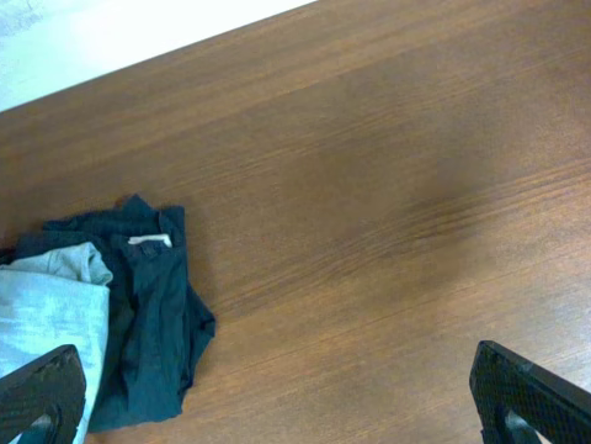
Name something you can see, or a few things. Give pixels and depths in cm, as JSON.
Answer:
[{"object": "desk", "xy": [403, 160], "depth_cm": 53.1}, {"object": "dark navy garment", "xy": [158, 296], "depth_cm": 42.3}, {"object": "pale grey-blue T-shirt", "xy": [15, 322], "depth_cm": 38.8}]

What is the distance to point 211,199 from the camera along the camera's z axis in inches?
20.86

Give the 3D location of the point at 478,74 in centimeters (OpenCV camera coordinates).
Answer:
(25.6, -20.7, 56.7)

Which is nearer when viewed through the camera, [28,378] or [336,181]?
[28,378]

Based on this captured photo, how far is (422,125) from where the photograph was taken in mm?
546

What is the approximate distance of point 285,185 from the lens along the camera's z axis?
52.9cm

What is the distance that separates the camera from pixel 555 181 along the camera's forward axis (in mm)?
509

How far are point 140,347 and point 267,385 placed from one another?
14.7 cm

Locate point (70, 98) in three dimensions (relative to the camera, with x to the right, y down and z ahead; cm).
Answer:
(-34.6, -19.1, 60.0)

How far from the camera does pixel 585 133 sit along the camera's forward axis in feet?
1.730

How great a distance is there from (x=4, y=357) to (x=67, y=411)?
1.253 feet

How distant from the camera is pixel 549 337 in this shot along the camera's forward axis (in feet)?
1.481

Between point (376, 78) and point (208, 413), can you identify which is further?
point (376, 78)

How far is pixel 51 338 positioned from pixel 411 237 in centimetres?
41.5

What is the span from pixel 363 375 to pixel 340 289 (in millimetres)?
100

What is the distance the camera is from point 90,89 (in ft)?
1.977

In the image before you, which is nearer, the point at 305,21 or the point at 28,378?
the point at 28,378

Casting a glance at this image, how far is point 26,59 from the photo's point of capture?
543 mm
